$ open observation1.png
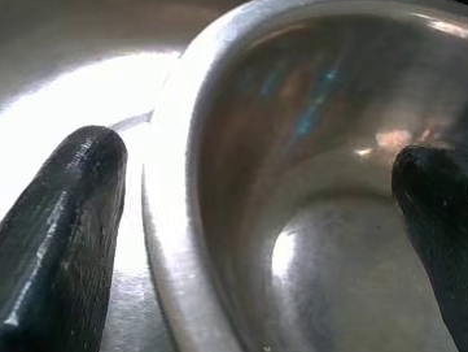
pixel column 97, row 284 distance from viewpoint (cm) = 7.9
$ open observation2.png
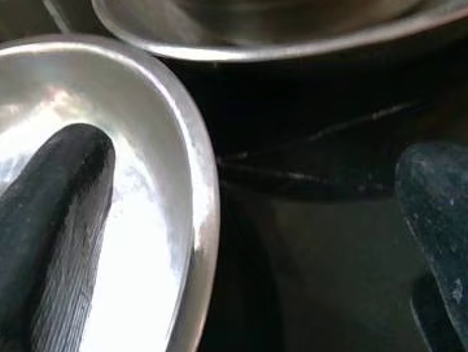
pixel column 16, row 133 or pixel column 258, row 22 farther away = pixel column 16, row 133
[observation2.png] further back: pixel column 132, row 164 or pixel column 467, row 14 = pixel column 132, row 164
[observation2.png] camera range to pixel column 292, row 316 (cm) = 12.5
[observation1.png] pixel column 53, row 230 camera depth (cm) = 6.5
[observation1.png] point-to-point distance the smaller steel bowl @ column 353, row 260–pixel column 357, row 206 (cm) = 1.5
